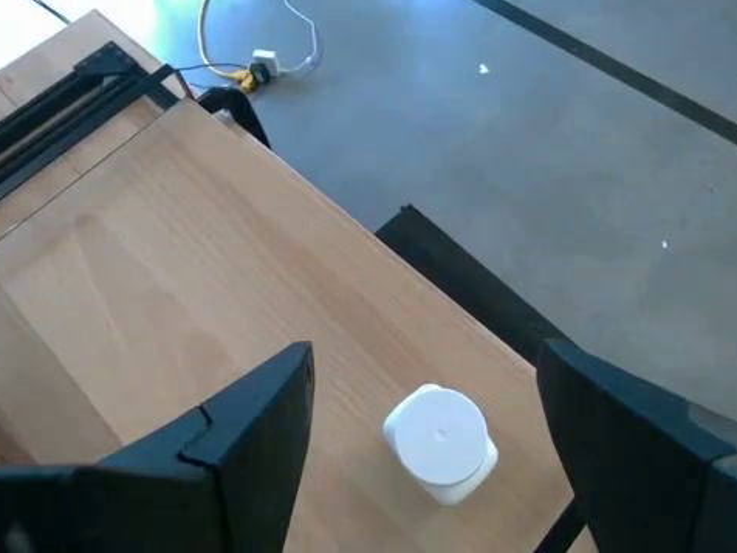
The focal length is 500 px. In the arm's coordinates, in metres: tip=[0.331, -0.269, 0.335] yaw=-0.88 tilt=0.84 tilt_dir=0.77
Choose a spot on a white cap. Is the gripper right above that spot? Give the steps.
White cap: pixel (440, 426)
Where the gripper would land: (435, 441)
Error right in the picture ≈ 0.002 m
Error up in the picture ≈ 0.006 m
Picture right, in the arm's axes = (cos(yaw), sin(yaw)) = (cos(-0.88), sin(-0.88)) = (0.637, -0.771)
Picture up, in the arm's axes = (-sin(yaw), cos(yaw)) = (0.771, 0.637)
Move = error right · picture right + error up · picture up = 0.002 · (0.637, -0.771) + 0.006 · (0.771, 0.637) = (0.006, 0.002) m
New position = tip + move = (0.331, -0.269) + (0.006, 0.002) = (0.337, -0.267) m
Distance to move = √(0.006² + 0.002²) = 0.006 m
Lined up (within 0.02 m)? 0.006 < 0.02, so yes
